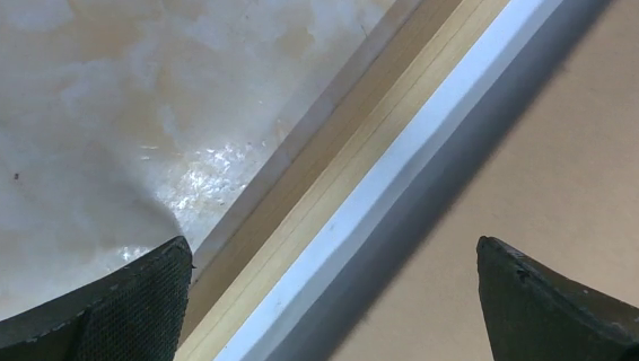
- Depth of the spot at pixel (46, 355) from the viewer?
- About 7.5 cm.
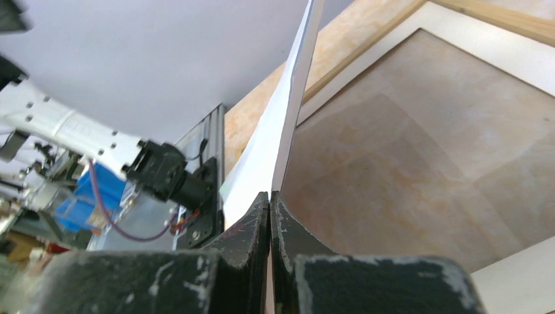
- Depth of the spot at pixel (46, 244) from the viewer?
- About 369.3 cm.
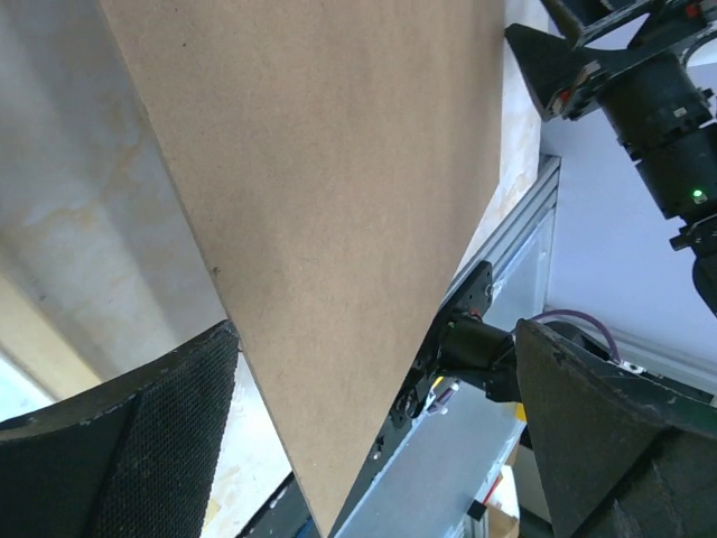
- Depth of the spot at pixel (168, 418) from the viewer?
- About 10.0 cm.
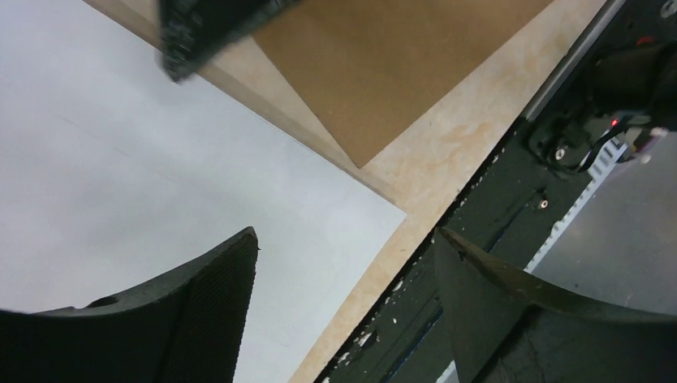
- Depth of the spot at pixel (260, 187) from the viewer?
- About 29.5 cm.
